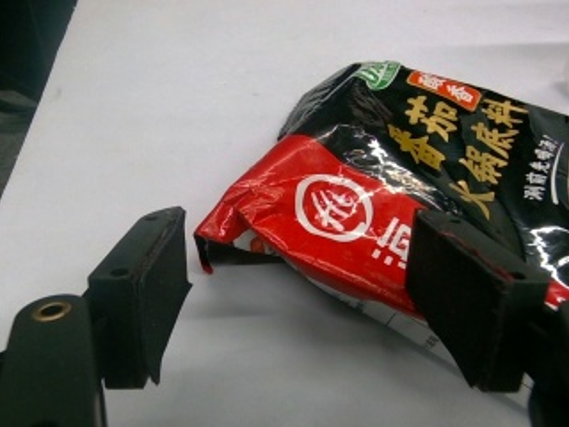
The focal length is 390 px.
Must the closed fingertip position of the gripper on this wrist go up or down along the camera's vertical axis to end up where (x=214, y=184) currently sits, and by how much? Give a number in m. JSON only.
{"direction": "up", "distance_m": 0.019}

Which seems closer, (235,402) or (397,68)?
(235,402)

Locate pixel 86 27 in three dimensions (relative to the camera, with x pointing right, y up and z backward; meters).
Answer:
(-0.141, 0.133, -0.263)

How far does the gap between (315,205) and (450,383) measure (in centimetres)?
6.5

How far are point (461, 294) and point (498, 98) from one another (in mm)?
138

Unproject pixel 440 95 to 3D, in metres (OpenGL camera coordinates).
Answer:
(0.068, 0.052, -0.173)

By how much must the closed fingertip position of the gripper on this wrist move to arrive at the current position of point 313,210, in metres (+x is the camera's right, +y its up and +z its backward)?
(0.006, 0.007, -0.007)

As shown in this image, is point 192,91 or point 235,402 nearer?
point 235,402

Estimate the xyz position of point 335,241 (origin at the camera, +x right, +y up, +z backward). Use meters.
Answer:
(0.015, -0.008, -0.116)

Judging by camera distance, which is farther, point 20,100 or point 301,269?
point 20,100

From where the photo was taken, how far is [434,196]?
0.437 ft

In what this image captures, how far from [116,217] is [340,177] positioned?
8.8 cm

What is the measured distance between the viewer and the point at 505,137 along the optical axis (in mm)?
161

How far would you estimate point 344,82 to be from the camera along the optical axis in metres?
0.173

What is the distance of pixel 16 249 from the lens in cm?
13.3

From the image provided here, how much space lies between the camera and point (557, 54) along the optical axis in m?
0.278

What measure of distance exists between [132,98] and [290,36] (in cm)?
12.6

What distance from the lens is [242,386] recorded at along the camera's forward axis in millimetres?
109

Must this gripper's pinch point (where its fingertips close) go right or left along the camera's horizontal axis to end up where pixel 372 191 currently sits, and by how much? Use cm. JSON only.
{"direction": "right", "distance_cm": 2.6}

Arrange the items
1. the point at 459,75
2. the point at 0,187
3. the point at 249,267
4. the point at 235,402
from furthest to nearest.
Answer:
1. the point at 0,187
2. the point at 459,75
3. the point at 249,267
4. the point at 235,402

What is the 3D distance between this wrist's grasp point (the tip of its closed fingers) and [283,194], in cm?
1.4

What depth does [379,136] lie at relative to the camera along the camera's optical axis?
0.475 ft

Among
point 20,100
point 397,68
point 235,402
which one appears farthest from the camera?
point 20,100

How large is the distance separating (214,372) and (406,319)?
0.189 ft

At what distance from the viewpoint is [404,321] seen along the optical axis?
0.375 ft

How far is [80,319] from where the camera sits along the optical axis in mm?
60

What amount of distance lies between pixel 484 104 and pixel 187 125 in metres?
0.138
